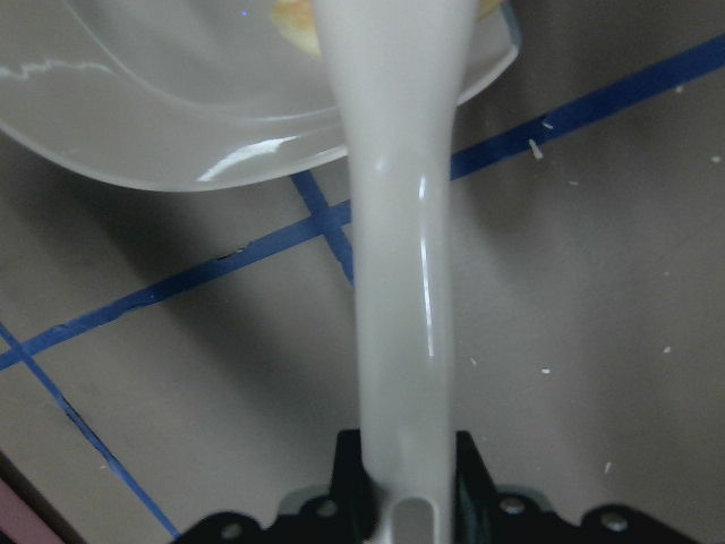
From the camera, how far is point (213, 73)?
Relative to the camera, point (213, 73) sits at a depth of 8 inches.
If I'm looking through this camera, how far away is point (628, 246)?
Along the camera's viewing axis, point (628, 246) is 8 inches out.
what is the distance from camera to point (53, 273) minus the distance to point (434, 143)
Point (53, 273) is farther from the camera than point (434, 143) by 7 inches.
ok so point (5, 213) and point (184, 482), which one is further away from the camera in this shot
Depth comparison of point (5, 213) and point (184, 482): the farther is point (184, 482).
